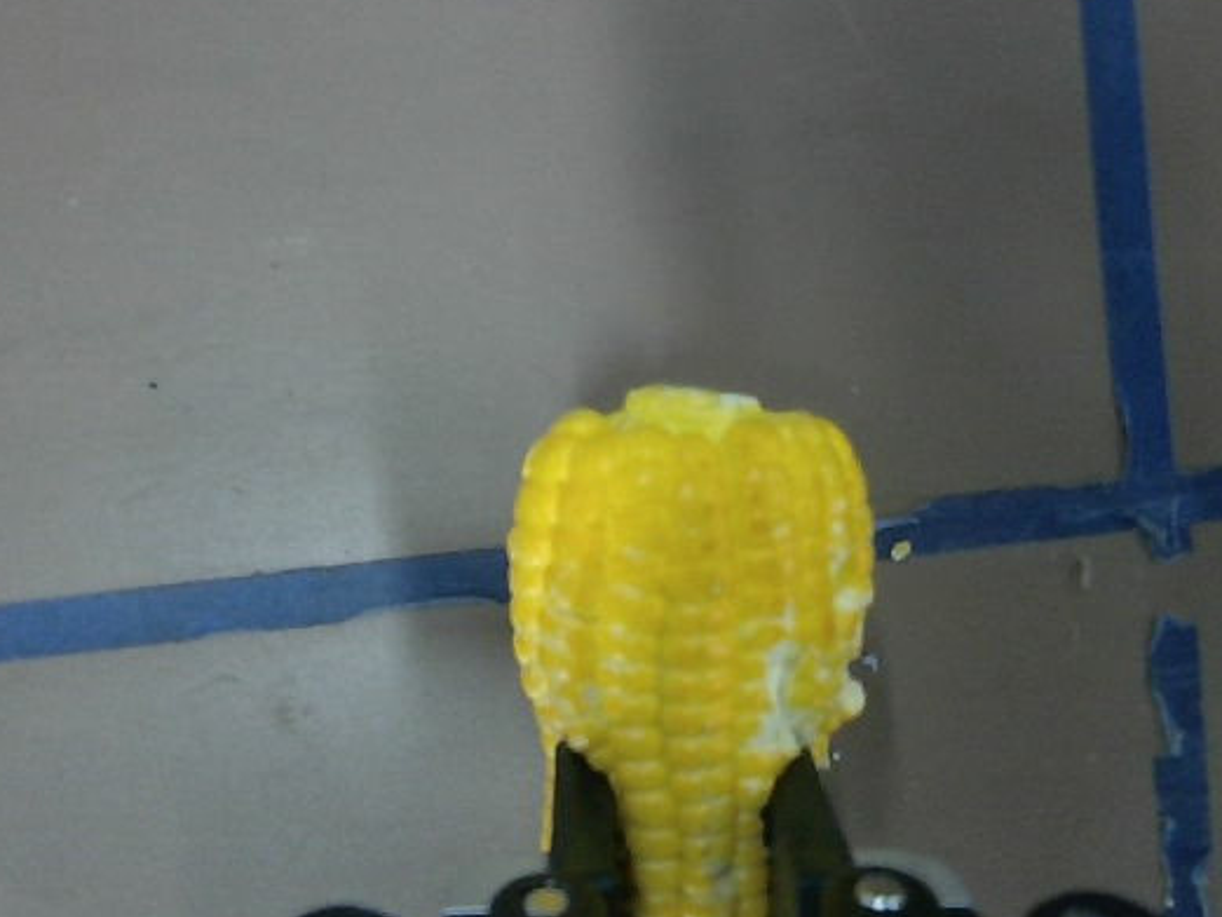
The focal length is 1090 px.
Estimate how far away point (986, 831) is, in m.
0.20
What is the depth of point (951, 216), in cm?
19.1
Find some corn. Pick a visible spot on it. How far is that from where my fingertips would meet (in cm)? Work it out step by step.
Where the fingertips would meet: at (679, 809), depth ≈ 16.0 cm
Corn: at (690, 538), depth ≈ 14.1 cm
Forward = object depth - fingertip depth = 14.1 - 16.0 = -1.9 cm
Right of the fingertips ≈ 0.0 cm
Down from the fingertips ≈ -4.2 cm
Straight-line distance = √(forward² + right² + down²) = √((-1.9)² + 0.0² + (-4.2)²) = 4.6 cm
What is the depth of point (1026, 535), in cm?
19.5
